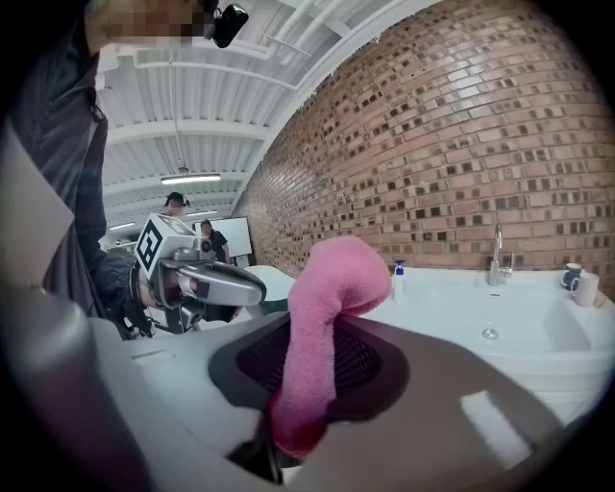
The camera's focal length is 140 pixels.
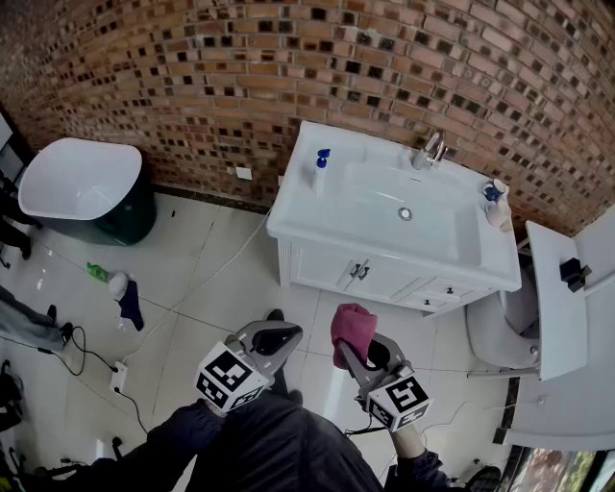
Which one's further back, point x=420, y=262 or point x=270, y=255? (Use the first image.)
Point x=270, y=255.
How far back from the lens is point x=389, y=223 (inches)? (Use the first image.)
Approx. 31.2 inches.
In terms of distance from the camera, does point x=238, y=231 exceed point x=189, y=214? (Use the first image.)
Nope.
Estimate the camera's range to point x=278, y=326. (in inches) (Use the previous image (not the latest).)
Approx. 3.3 inches.
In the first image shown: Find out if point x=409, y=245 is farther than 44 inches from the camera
Nope.
